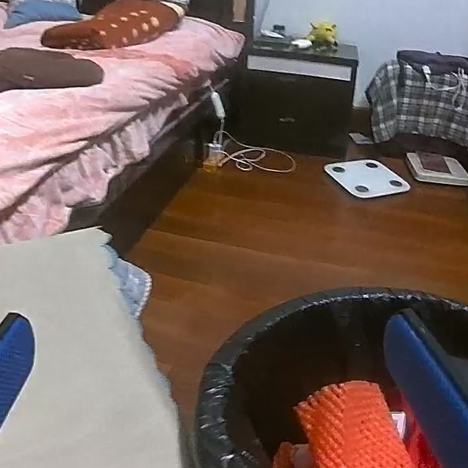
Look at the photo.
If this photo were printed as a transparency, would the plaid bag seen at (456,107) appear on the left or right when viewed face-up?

right

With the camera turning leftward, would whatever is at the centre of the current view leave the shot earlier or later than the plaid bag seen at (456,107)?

later

